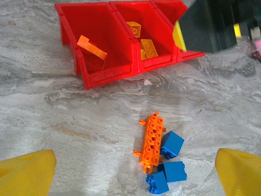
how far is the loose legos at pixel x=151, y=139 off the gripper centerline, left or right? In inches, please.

That's 1.3 in right.

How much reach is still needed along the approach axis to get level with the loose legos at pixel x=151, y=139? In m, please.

0.172 m.

